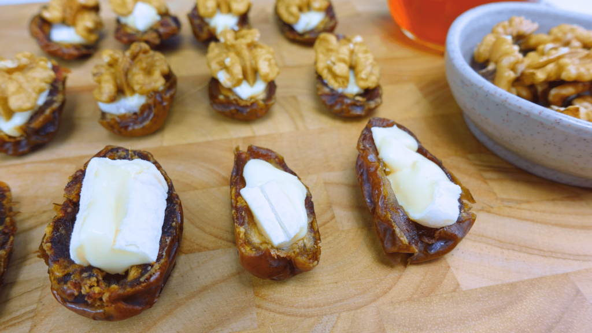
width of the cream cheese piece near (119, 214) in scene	0.020 m
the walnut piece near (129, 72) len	0.026 m
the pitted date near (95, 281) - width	0.030 m
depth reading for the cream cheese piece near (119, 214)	0.103 m
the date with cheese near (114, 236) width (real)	0.030 m
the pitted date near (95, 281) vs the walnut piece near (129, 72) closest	the pitted date
